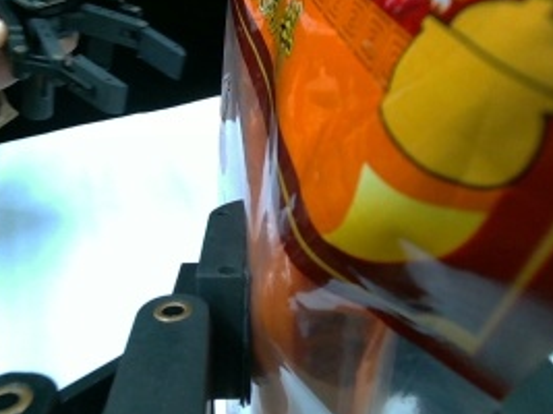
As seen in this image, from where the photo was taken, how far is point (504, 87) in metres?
0.037

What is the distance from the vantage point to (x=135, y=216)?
18.01 inches

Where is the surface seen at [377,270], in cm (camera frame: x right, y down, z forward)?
(1.2, 0.7, 5.3)

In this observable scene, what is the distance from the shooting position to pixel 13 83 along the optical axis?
37.0cm

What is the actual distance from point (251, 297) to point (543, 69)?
6.2 centimetres

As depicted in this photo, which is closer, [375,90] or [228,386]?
[375,90]

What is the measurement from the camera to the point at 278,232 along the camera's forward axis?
72 millimetres

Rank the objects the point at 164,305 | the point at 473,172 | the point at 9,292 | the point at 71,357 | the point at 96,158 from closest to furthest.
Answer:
1. the point at 473,172
2. the point at 164,305
3. the point at 71,357
4. the point at 9,292
5. the point at 96,158

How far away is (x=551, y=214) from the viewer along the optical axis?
0.124 feet

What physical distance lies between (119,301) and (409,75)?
0.382 metres

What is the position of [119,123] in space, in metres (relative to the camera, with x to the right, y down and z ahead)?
(-0.205, -0.109, 0.577)

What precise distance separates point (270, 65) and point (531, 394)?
0.227 ft

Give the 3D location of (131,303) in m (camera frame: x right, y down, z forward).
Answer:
(-0.125, 0.083, 0.383)

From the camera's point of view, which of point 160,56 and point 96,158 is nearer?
point 160,56

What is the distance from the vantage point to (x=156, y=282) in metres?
0.398

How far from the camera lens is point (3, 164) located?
51.5 centimetres

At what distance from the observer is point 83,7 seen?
0.335 m

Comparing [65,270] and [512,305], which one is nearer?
[512,305]

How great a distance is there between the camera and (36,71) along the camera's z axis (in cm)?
28.4

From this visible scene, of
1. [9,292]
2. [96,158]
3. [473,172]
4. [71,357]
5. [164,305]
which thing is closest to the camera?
[473,172]

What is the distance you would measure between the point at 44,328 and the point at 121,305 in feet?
0.208
